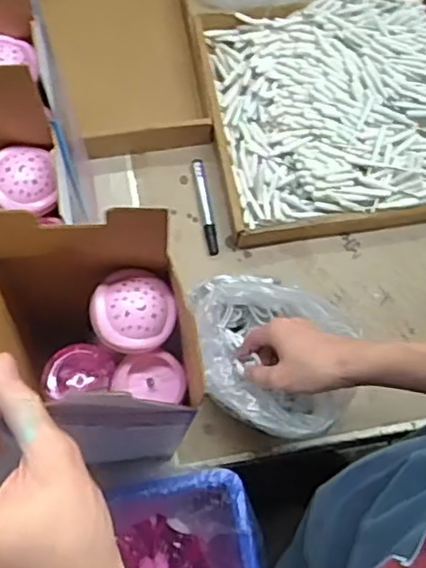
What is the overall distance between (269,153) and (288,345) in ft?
1.063

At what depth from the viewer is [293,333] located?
0.648 metres

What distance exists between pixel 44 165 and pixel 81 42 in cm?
71.8

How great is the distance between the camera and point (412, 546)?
14.75 inches

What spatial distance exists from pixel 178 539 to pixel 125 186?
1.455 feet

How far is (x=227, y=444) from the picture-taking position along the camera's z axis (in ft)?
2.577

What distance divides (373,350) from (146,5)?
2.477 feet

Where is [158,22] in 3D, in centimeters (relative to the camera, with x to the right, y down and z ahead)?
(-9.6, -46.5, 110.3)

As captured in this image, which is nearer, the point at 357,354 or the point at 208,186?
the point at 357,354

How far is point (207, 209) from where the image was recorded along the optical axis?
86.3cm

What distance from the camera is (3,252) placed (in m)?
0.392

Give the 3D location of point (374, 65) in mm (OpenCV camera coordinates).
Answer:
(222, -301, 869)

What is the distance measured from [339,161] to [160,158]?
24.2cm

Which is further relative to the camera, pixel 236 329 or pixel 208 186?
pixel 208 186

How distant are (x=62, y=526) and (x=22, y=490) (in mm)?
25

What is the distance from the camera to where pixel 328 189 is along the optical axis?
82.8cm

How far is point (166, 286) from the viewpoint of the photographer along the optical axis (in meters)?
0.430

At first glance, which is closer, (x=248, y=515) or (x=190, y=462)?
(x=248, y=515)

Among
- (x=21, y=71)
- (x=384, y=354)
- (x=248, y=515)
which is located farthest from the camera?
(x=248, y=515)

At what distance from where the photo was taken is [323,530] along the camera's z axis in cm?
55.1

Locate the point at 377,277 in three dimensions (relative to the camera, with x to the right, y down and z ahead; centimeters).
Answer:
(21.6, -1.1, 86.3)

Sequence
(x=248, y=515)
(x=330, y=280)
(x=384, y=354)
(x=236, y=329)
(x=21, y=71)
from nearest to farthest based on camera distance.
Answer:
(x=21, y=71) → (x=384, y=354) → (x=248, y=515) → (x=236, y=329) → (x=330, y=280)

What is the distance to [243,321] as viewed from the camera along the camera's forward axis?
769 mm
